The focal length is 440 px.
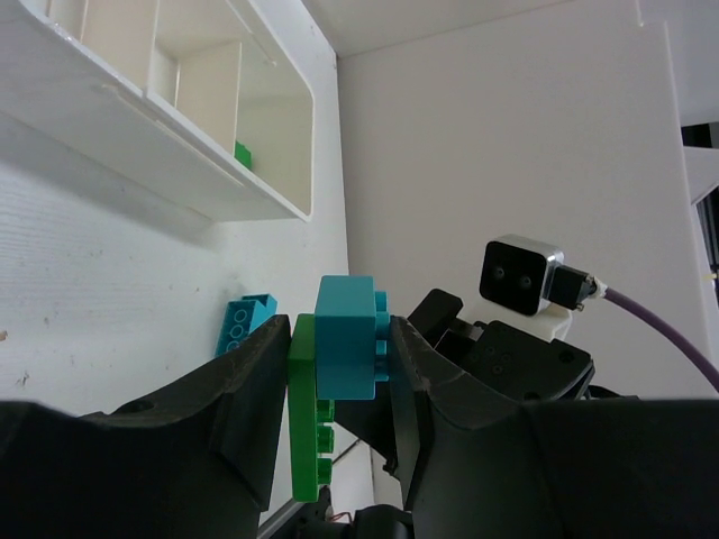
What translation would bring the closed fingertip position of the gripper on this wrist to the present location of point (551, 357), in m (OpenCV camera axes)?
(0.100, 0.024, 0.068)

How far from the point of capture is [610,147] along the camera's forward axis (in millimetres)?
702

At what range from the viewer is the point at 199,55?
1.200 feet

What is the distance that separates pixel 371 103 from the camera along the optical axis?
2.752 ft

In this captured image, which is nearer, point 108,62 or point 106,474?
point 106,474

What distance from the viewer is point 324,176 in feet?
2.309

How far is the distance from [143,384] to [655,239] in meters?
0.722

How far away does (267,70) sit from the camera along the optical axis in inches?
15.36

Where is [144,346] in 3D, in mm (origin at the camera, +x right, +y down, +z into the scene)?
(-160, 52, 321)

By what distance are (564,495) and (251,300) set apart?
0.407 meters

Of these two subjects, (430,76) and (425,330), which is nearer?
(425,330)

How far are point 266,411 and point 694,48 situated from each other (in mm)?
1245

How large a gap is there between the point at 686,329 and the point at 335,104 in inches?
26.50

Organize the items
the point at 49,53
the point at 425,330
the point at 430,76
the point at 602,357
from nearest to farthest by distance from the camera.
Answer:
the point at 49,53
the point at 425,330
the point at 602,357
the point at 430,76

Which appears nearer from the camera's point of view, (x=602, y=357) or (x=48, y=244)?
(x=48, y=244)

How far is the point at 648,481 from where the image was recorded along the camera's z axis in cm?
3.0

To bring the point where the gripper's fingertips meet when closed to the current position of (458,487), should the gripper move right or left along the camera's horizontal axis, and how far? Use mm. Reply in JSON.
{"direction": "right", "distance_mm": 19}

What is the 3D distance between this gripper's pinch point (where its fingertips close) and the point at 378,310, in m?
0.013

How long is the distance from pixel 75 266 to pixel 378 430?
8.36 inches

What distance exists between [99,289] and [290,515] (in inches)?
13.57

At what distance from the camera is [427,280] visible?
774 mm

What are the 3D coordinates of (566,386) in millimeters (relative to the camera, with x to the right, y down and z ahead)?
(95, 51, 202)

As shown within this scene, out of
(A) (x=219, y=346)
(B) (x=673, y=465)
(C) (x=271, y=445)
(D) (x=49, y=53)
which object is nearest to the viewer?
(B) (x=673, y=465)

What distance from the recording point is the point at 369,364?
0.141 metres

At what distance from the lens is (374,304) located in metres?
0.141

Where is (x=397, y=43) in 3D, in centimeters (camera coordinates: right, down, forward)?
(6.7, -44.0, 82.6)

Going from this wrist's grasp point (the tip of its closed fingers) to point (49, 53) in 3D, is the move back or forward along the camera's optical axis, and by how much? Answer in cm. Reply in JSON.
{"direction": "forward", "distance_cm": 3.9}
